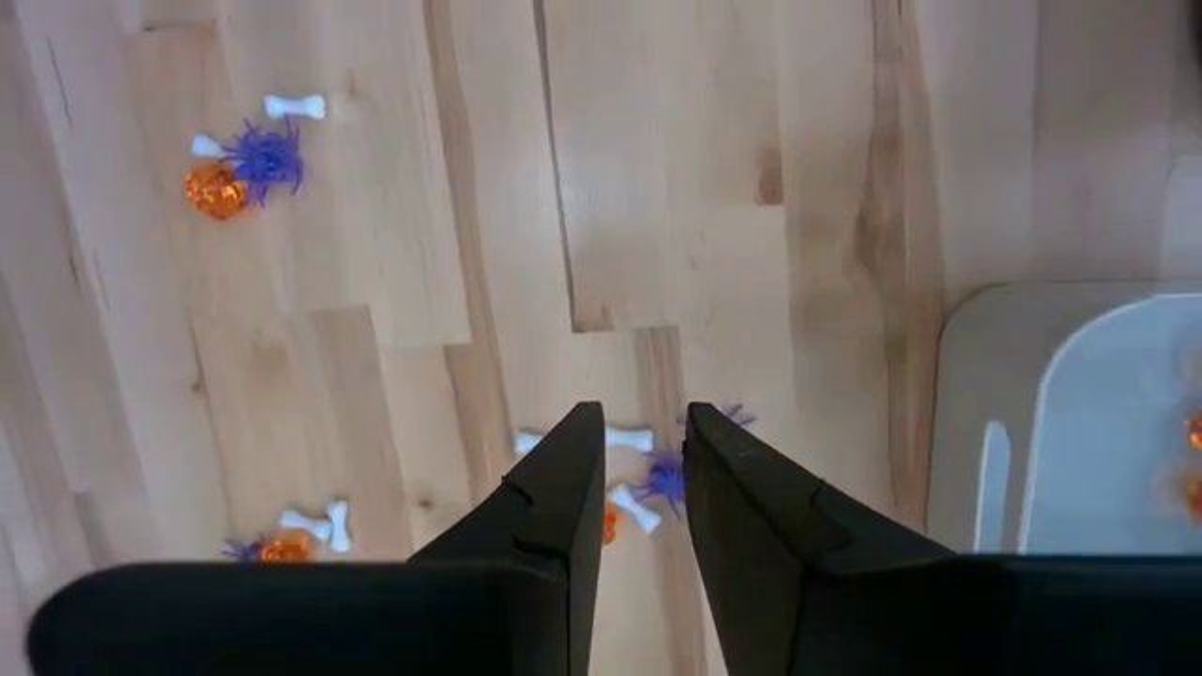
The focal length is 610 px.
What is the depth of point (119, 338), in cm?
28.1
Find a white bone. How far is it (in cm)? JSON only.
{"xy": [282, 106], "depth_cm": 24.7}
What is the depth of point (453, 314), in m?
0.258
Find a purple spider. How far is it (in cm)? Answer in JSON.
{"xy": [265, 151], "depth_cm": 25.0}
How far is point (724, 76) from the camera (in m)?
0.226
